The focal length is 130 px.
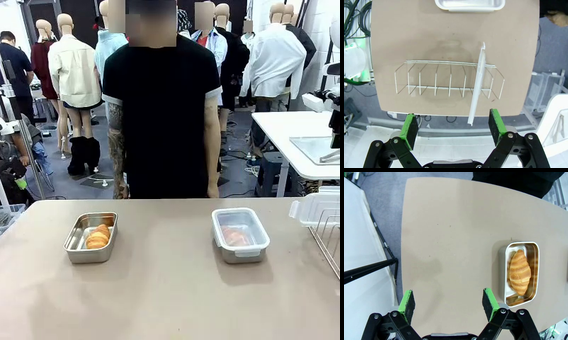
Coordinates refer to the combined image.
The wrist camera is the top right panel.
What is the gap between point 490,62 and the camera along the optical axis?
0.406 m

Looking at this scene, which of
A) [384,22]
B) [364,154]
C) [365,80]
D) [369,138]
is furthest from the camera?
[369,138]

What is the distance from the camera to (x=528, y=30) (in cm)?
36.4

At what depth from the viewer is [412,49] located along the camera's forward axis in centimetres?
38.6

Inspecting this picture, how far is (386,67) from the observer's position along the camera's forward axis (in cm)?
40.4

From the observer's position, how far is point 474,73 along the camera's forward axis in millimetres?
421

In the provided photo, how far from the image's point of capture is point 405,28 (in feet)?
1.183

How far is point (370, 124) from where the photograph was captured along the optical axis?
1670 millimetres

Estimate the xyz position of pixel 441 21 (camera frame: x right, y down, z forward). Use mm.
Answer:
(-48, -200, 360)

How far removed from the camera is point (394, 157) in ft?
0.303

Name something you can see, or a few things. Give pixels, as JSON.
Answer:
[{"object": "spare lid", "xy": [477, 87]}, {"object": "wire rack", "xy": [449, 82]}]

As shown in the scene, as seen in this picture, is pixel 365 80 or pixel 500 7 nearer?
pixel 500 7

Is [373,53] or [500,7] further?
[373,53]

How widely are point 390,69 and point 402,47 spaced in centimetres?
9.3

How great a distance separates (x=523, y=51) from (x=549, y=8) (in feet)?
0.742

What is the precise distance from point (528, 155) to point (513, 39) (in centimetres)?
38.5

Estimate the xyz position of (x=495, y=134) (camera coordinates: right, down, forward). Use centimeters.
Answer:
(3.7, 4.8, 11.6)

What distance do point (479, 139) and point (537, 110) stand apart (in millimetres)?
941
